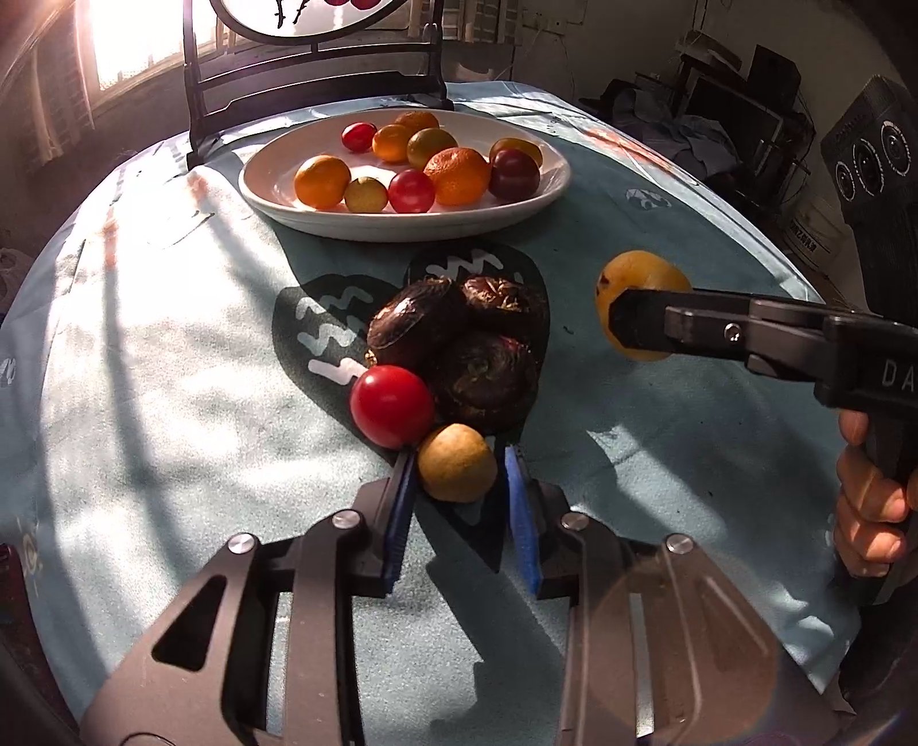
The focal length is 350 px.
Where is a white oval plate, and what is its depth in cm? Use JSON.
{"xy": [265, 179], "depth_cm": 21.5}
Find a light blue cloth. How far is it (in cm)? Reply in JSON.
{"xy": [164, 418], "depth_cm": 12.0}
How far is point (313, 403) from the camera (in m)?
0.138
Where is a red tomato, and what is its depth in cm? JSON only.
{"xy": [390, 402], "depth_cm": 11.7}
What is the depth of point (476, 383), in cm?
12.9
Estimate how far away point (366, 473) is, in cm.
12.3
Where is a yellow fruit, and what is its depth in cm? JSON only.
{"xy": [457, 467], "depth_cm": 10.8}
